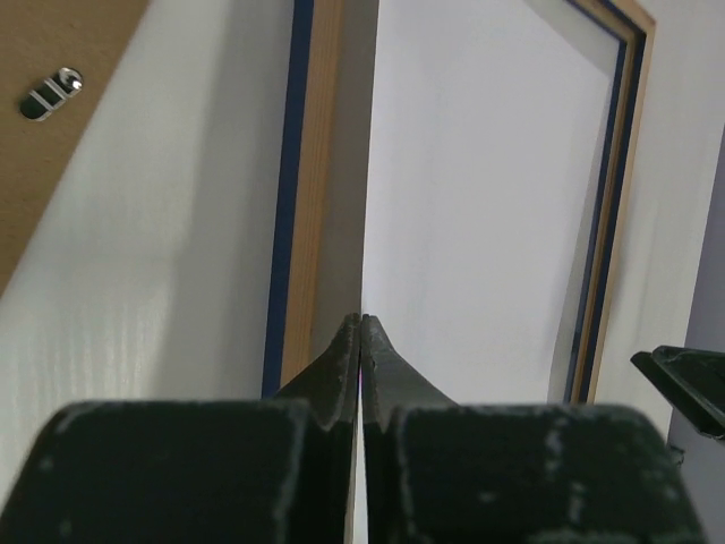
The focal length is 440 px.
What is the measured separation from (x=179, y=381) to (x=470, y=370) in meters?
0.20

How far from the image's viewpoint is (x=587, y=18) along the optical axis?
13.43 inches

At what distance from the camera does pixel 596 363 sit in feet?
1.33

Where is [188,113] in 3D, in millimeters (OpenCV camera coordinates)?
(-69, -68, 180)

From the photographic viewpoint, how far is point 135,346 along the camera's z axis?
7.11 inches

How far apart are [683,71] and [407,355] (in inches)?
18.67

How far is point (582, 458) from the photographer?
0.03 m

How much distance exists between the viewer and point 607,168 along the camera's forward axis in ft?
1.27

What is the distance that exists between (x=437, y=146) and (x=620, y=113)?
231 mm

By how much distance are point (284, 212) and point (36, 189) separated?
9.5 cm

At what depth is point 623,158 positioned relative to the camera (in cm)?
38.7

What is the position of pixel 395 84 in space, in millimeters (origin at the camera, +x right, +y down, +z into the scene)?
(20, -106, 238)

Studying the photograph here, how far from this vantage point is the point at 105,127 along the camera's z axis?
6.44 inches

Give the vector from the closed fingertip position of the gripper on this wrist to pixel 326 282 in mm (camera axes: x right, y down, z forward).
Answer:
(-13, -16, 55)

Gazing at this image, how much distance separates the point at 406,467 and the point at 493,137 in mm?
294

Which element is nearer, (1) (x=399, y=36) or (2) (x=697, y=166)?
(1) (x=399, y=36)

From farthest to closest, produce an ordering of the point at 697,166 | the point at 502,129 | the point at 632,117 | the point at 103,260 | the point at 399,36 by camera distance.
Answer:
the point at 697,166 > the point at 632,117 > the point at 502,129 > the point at 399,36 > the point at 103,260

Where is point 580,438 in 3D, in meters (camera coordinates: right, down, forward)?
(0.016, 0.012, 0.032)

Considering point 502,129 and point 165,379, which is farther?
point 502,129

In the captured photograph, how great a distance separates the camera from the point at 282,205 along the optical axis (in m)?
0.21

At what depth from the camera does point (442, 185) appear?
270mm

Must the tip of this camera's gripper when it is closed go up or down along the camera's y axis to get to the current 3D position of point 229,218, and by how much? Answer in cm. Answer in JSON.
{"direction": "up", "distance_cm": 4.5}

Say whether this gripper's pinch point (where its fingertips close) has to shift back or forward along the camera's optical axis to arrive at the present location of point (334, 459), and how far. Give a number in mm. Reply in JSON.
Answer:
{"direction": "back", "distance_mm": 101}

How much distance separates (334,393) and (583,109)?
1.207ft

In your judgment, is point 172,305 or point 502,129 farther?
point 502,129

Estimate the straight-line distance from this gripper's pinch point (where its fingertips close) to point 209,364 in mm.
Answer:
85

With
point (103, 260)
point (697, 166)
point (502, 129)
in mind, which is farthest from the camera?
point (697, 166)
